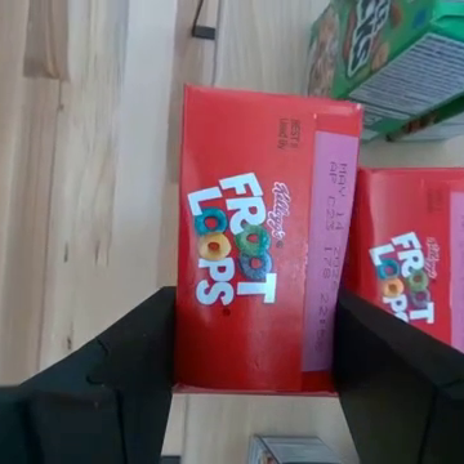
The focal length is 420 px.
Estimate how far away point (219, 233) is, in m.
0.09
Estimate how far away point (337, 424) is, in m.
0.25
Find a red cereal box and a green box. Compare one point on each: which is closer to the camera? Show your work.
Red cereal box: pixel (270, 143), depth ≈ 9.0 cm
Green box: pixel (404, 52), depth ≈ 15.5 cm
Compare the depths: 9.0 < 15.5
Closer to the camera: red cereal box
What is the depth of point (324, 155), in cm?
9.1
